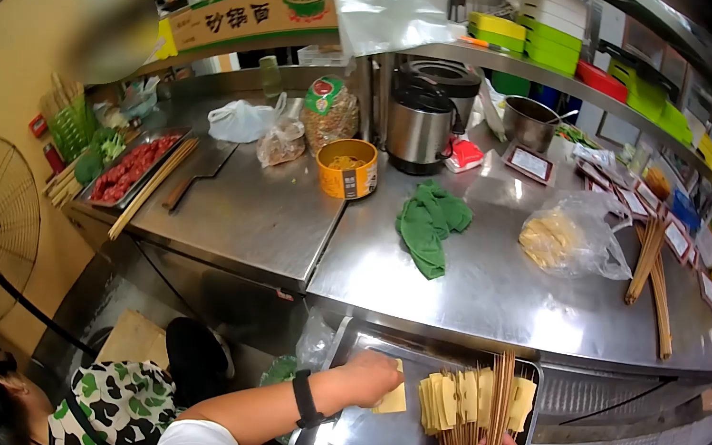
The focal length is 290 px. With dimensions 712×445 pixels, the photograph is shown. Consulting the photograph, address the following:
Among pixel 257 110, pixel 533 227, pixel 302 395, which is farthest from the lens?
pixel 257 110

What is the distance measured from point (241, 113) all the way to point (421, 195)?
595mm

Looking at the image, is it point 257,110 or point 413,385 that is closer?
point 413,385

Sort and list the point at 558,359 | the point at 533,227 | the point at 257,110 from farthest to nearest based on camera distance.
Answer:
1. the point at 257,110
2. the point at 533,227
3. the point at 558,359

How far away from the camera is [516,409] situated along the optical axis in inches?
13.89

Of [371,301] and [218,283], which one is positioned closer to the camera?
[371,301]

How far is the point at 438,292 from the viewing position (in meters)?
0.45

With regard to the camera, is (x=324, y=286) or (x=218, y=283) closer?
(x=324, y=286)

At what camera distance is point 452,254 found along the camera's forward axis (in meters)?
0.50

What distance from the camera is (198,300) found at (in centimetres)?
96.3

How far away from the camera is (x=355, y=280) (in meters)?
0.47

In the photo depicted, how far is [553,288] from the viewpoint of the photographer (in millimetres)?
439

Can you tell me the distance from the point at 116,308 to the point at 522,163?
215.6cm

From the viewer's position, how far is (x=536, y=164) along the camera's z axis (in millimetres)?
684

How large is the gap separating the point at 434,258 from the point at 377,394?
0.800ft

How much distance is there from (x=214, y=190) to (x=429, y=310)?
538 mm

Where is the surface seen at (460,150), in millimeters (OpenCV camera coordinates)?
(250, -176, 655)

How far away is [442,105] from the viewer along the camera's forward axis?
54.1cm

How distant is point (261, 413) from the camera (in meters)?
0.27

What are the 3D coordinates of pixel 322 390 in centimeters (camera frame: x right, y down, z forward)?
(-3.9, 20.6, 31.4)

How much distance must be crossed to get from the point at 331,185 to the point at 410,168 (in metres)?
0.20

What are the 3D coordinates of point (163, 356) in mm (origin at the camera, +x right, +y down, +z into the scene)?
(-638, 434, 738)

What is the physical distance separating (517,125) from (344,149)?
55.3cm
